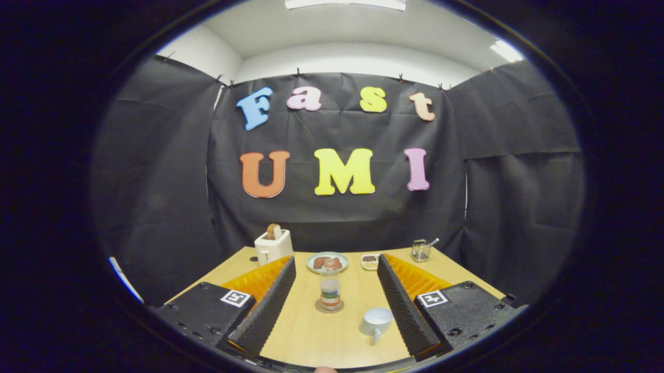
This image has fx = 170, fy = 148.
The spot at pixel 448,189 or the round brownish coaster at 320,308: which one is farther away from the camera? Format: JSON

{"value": "spot at pixel 448,189"}

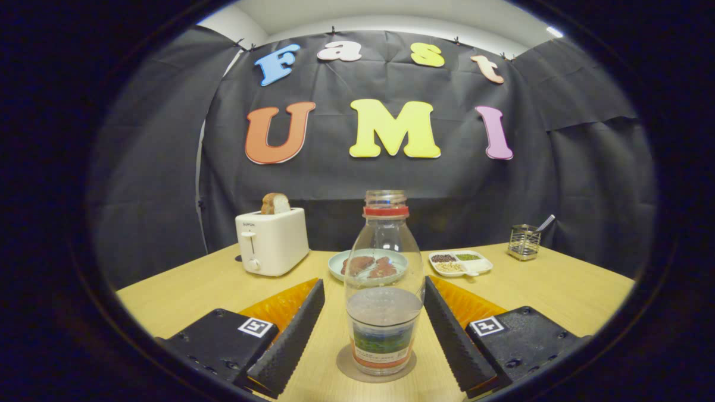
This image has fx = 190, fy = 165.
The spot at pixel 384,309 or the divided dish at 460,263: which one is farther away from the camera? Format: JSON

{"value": "divided dish at 460,263"}

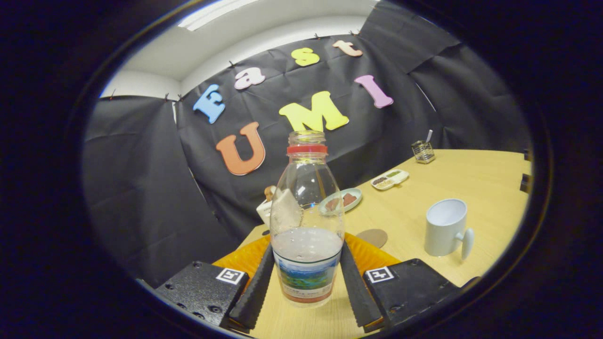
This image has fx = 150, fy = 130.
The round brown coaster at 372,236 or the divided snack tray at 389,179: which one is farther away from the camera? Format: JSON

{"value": "divided snack tray"}

